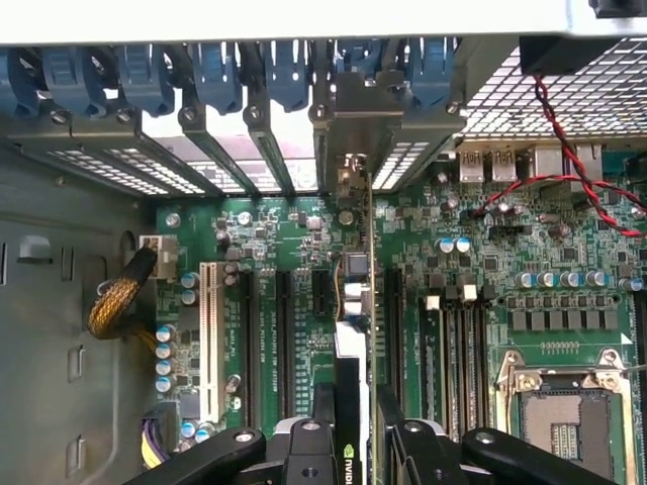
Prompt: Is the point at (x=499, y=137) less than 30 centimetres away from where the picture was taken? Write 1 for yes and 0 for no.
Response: 1

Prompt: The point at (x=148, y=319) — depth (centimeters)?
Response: About 22.5 centimetres.

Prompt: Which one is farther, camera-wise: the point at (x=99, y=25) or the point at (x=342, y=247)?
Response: The point at (x=342, y=247).

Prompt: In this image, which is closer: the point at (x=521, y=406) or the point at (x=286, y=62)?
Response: The point at (x=286, y=62).

